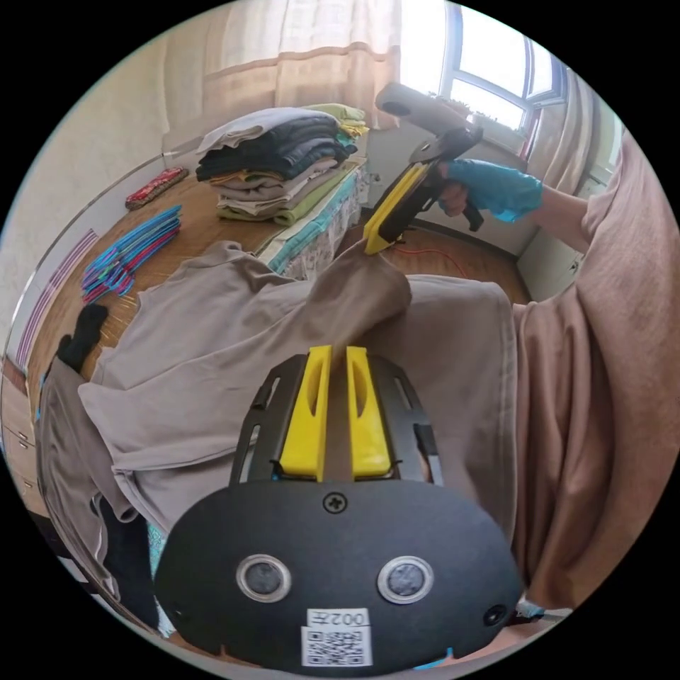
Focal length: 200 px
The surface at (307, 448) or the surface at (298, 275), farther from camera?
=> The more distant is the surface at (298, 275).
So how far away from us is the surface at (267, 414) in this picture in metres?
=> Close to 0.077 m.
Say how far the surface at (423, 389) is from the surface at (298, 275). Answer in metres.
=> approx 0.475 m
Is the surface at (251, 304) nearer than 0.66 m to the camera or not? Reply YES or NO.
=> YES.
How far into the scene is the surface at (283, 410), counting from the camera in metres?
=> I'd estimate 0.079 m.
